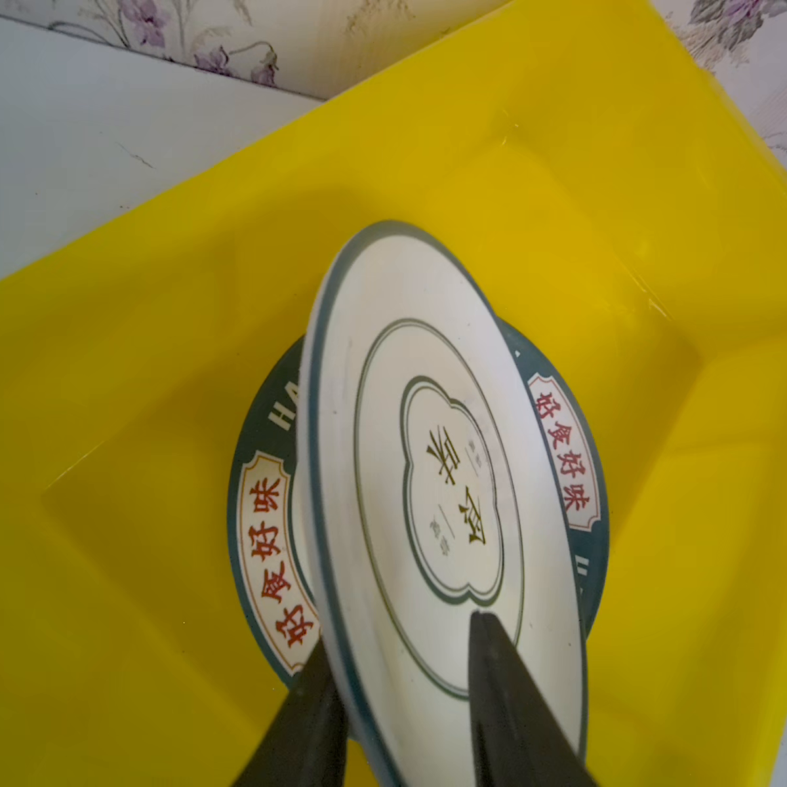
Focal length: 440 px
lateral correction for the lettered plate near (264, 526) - left
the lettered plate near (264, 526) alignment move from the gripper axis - left 2.2 inches / down 1.2 inches
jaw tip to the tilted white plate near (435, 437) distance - 2.4 inches
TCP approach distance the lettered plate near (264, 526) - 2.6 inches
